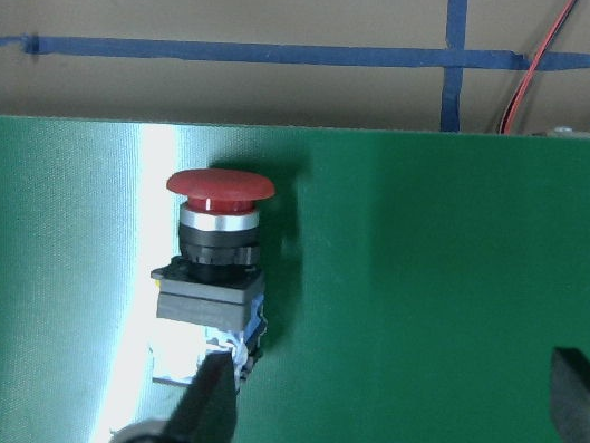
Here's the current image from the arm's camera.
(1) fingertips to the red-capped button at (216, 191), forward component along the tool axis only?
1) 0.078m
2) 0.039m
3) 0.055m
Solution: 2
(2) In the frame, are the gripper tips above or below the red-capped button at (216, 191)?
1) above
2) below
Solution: 2
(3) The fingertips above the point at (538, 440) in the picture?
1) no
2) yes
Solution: 2
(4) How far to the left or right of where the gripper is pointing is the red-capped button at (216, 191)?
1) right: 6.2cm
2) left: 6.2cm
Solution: 2
